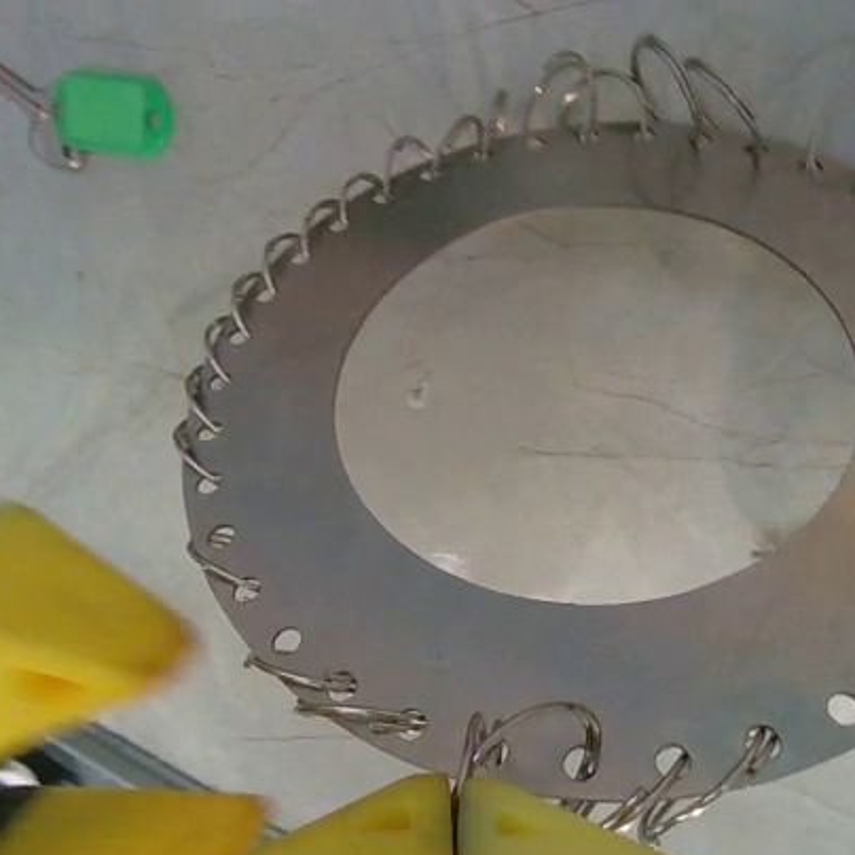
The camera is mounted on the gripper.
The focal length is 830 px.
estimated width of the green key ... 0.02 m
sensor-to-green key distance ... 0.25 m
